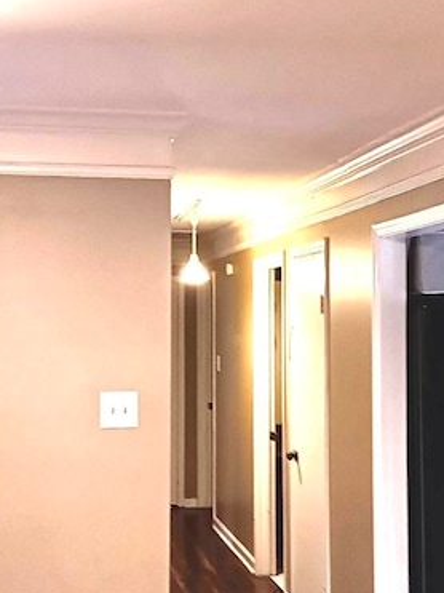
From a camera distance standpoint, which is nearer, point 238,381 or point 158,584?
point 158,584

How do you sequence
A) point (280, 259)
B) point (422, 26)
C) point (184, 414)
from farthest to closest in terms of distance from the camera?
point (184, 414) > point (280, 259) > point (422, 26)

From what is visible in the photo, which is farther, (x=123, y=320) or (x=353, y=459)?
(x=353, y=459)

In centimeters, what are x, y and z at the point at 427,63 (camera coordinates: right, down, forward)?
(56, -64, 292)

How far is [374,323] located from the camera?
4432 millimetres

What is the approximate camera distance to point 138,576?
3.74m

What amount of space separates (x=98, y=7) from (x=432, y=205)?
1.86 m

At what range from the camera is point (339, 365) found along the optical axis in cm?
503

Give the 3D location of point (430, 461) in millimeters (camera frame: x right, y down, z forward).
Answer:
(847, 669, 4312)

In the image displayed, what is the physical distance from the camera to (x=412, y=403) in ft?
14.3

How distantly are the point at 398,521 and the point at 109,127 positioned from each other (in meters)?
2.01

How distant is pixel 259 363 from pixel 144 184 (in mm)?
3054

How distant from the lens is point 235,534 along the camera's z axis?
7.52m

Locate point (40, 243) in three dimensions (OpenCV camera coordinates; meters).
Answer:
(-0.64, -0.18, 3.72)

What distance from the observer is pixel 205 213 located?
6897 mm

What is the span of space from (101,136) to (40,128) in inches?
8.4

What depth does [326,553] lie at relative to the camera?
5.21 m

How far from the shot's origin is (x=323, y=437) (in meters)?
5.30

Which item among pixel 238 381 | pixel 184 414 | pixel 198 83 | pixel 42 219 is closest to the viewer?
pixel 198 83

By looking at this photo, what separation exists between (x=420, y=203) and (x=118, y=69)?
1507 mm

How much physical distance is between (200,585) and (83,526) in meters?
3.00

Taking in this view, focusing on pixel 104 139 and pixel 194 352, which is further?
pixel 194 352

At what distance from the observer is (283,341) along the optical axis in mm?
6284
